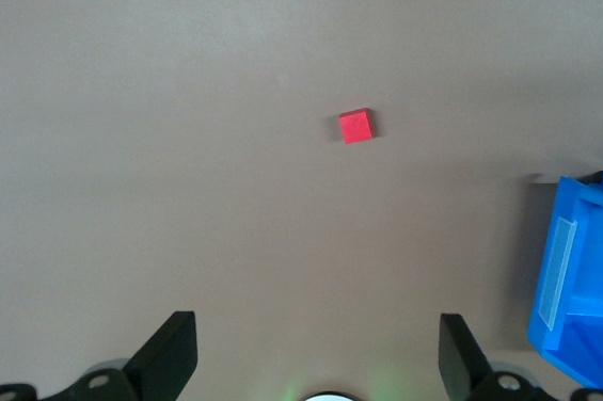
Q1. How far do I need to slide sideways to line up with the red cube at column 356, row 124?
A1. 2.5 cm right

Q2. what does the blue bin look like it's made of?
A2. Looks like plastic

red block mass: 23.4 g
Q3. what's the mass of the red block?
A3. The red block's mass is 23.4 g.

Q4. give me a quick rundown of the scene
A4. A small red block sits by itself on a plain greyish surface, with a blue bin partly in view at the right edge. Two black gripper fingers show along the bottom, with a rounded pale thing cut off between them.

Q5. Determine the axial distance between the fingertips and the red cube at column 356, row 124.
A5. Approx. 37.9 cm

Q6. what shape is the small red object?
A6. It's a cube.

